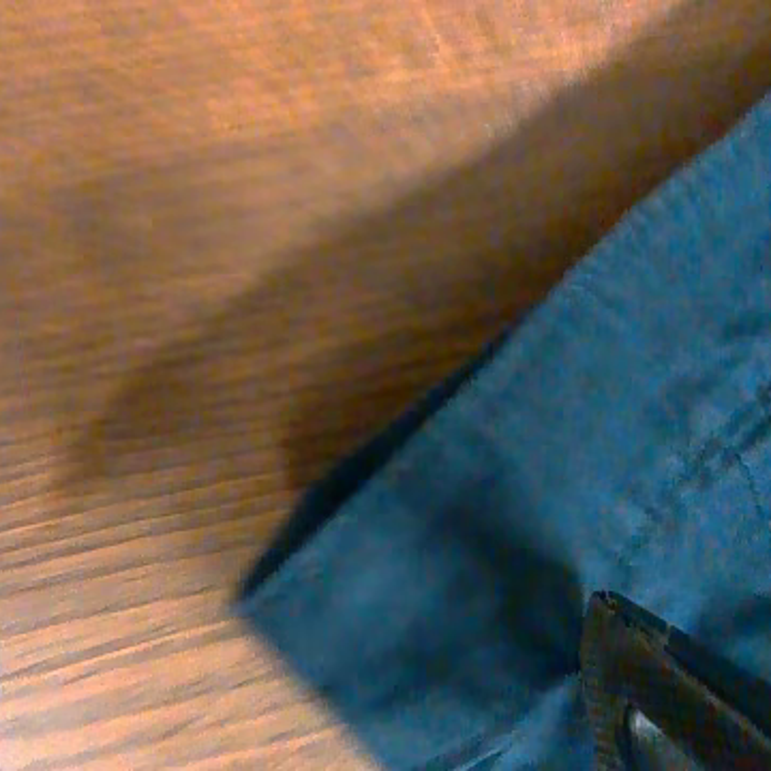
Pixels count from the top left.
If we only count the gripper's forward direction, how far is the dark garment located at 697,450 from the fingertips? 4.0 centimeters
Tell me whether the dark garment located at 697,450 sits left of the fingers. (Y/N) N
